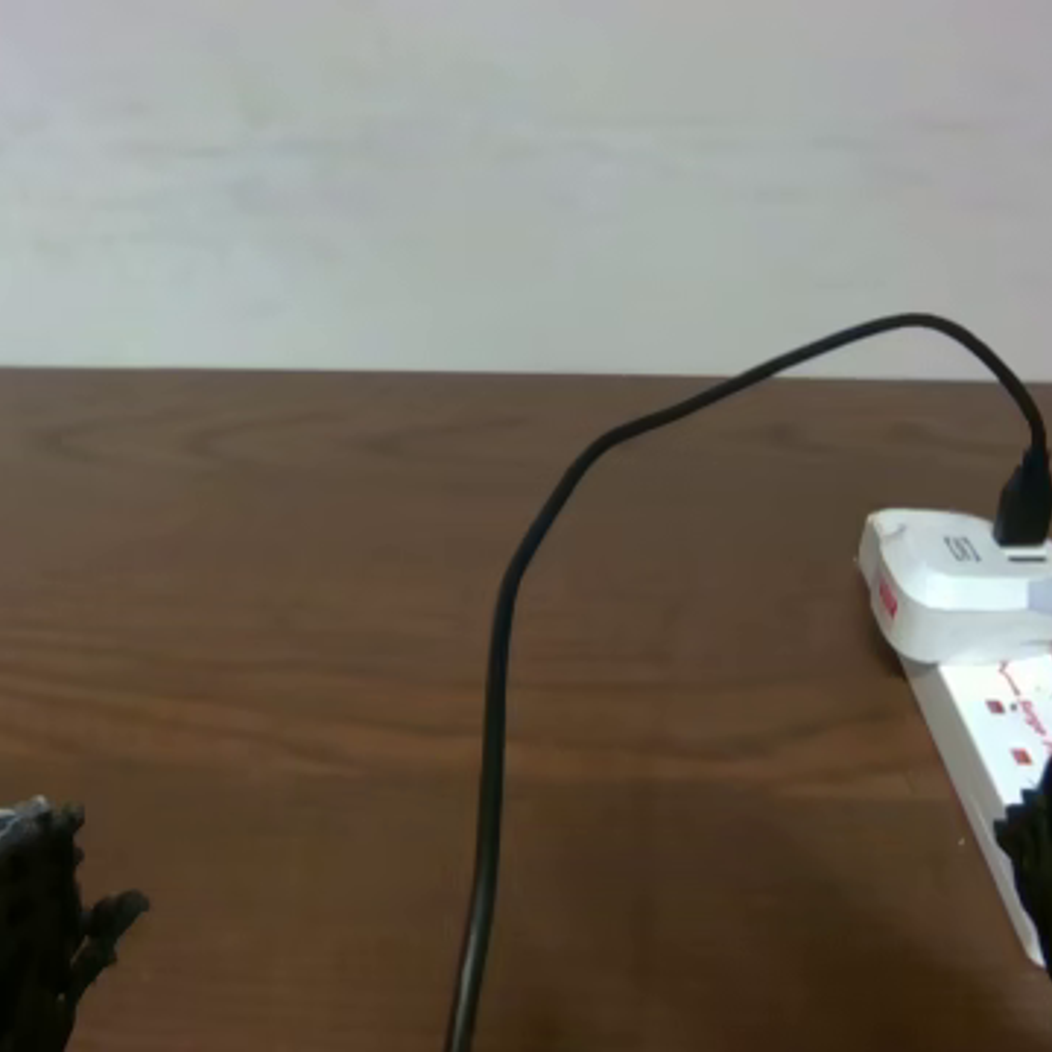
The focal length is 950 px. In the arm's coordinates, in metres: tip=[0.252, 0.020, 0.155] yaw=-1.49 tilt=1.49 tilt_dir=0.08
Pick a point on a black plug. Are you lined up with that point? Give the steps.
Black plug: at (1027, 509)
Going straight down, the gripper lands: below the image
Error right in the image ≈ 0.174 m
Error up in the image ≈ 0.225 m
Image right, in the arm's axes = (cos(yaw), sin(yaw)) = (cos(-1.49), sin(-1.49)) = (0.081, -0.997)
Image up, in the arm's axes = (-sin(yaw), cos(yaw)) = (0.997, 0.081)
Move = error right × image right + error up × image up = 0.174 × (0.081, -0.997) + 0.225 × (0.997, 0.081) = (0.238, -0.155) m
Target = tip + move = (0.252, 0.020) + (0.238, -0.155) = (0.490, -0.135) m
Length of the move = √(0.238² + (-0.155)²) = 0.284 m
Lined up (within 0.02 m)? 0.284 ≥ 0.02, so no
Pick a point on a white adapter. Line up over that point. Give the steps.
White adapter: at (980, 603)
Going straight down, the gripper lands: below the image
Error right in the image ≈ 0.153 m
Error up in the image ≈ 0.199 m
Image right, in the arm's axes = (cos(yaw), sin(yaw)) = (cos(-1.49), sin(-1.49)) = (0.081, -0.997)
Image up, in the arm's axes = (-sin(yaw), cos(yaw)) = (0.997, 0.081)
Move = error right × image right + error up × image up = 0.153 × (0.081, -0.997) + 0.199 × (0.997, 0.081) = (0.211, -0.136) m
Target = tip + move = (0.252, 0.020) + (0.211, -0.136) = (0.463, -0.116) m
Length of the move = √(0.211² + (-0.136)²) = 0.251 m
Lined up to begin with (within 0.02 m)? 0.251 ≥ 0.02, so no
